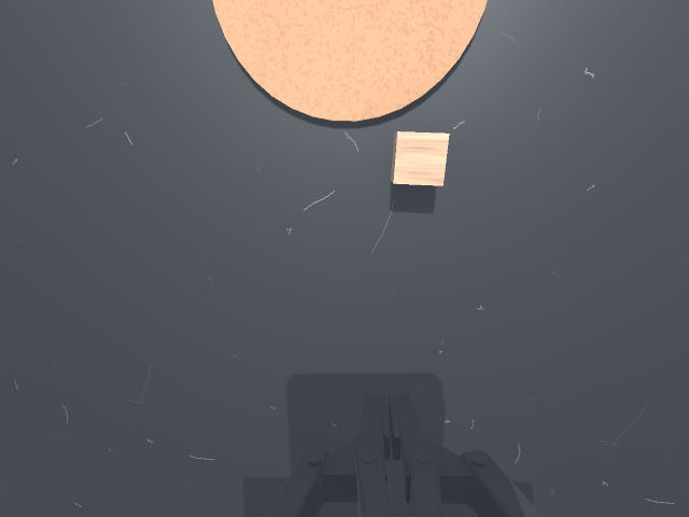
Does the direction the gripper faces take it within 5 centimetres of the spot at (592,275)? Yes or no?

No

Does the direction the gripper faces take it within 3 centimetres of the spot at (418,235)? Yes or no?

No

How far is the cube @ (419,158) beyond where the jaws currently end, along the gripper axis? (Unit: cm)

2.7 centimetres ahead.

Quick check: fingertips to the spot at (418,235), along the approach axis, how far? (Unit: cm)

Approximately 4.5 centimetres.

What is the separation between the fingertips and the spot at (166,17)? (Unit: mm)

The gap is 171 millimetres.

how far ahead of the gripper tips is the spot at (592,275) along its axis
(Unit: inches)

Roughly 1.6 inches ahead of the tips.

